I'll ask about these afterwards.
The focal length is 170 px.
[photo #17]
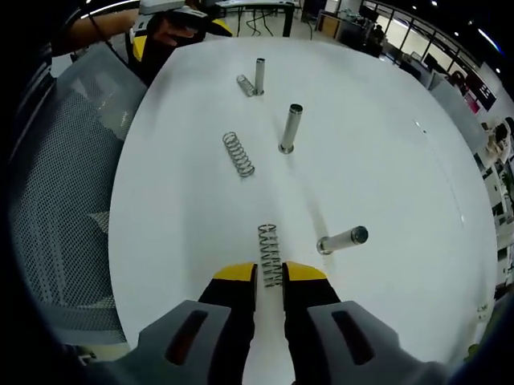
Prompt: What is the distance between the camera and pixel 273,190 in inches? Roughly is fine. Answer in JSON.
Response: {"answer_in": 6}

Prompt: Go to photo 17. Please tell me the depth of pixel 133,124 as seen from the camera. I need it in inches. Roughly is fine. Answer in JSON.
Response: {"answer_in": 8}

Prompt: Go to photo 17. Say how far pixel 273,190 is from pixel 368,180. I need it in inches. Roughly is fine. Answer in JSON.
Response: {"answer_in": 4}

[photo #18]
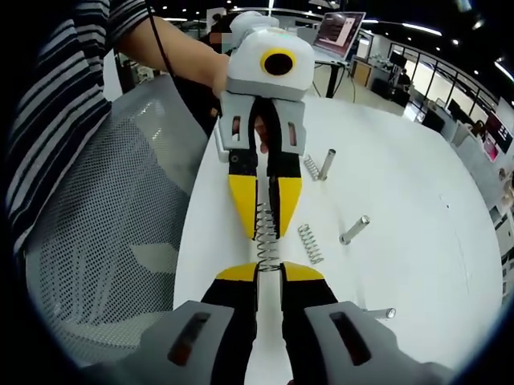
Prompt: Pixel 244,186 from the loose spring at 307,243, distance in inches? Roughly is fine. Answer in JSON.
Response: {"answer_in": 5}

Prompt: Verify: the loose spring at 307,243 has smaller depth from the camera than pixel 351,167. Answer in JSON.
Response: {"answer": true}

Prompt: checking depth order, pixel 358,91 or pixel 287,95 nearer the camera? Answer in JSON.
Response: {"answer": "pixel 287,95"}

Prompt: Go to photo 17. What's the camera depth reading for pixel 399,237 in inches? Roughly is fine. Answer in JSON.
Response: {"answer_in": 6}

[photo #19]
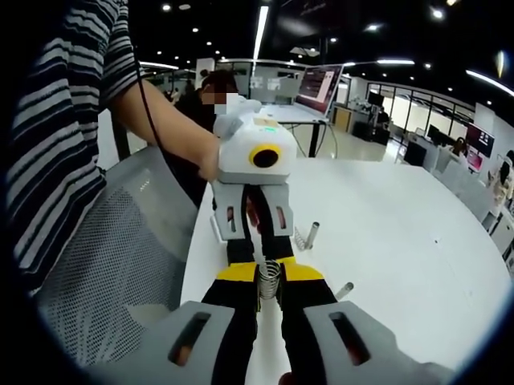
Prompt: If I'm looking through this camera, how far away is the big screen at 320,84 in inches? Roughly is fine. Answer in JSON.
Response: {"answer_in": 24}

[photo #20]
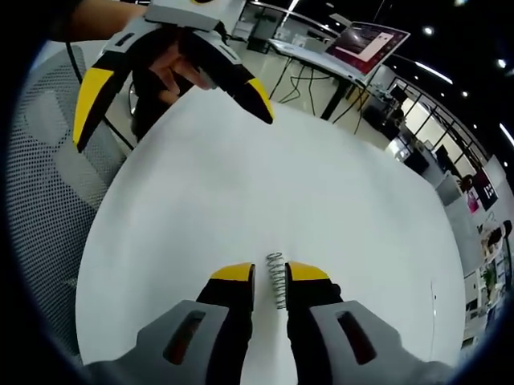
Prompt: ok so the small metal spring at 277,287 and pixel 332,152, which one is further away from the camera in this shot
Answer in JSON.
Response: {"answer": "pixel 332,152"}

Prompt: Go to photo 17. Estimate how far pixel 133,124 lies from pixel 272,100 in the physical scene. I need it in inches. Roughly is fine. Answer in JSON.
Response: {"answer_in": 9}

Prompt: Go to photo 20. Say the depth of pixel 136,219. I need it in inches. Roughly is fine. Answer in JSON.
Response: {"answer_in": 5}

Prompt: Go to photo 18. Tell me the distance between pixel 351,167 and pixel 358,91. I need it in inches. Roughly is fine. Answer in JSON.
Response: {"answer_in": 178}

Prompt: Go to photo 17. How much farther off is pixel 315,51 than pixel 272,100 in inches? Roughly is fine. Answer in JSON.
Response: {"answer_in": 6}

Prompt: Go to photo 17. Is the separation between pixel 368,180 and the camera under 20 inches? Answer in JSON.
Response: {"answer": true}

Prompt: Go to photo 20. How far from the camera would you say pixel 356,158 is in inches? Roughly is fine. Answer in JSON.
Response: {"answer_in": 14}

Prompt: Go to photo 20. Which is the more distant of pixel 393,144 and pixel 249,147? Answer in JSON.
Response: {"answer": "pixel 393,144"}

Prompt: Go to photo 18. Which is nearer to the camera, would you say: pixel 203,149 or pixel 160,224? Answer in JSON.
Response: {"answer": "pixel 160,224"}

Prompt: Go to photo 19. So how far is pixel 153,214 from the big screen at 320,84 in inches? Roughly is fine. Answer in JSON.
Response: {"answer_in": 30}

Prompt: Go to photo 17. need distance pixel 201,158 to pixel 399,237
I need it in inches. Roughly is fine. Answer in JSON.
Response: {"answer_in": 9}

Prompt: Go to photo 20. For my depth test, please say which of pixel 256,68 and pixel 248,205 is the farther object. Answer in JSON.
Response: {"answer": "pixel 256,68"}

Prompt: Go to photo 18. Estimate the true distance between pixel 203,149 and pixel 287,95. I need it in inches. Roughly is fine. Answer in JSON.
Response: {"answer_in": 10}

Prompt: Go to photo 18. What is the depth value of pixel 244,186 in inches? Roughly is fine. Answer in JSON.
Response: {"answer_in": 5}

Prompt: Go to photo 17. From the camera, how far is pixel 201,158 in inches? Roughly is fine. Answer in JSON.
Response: {"answer_in": 7}

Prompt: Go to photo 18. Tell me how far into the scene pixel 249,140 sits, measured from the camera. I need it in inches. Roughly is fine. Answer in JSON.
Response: {"answer_in": 5}

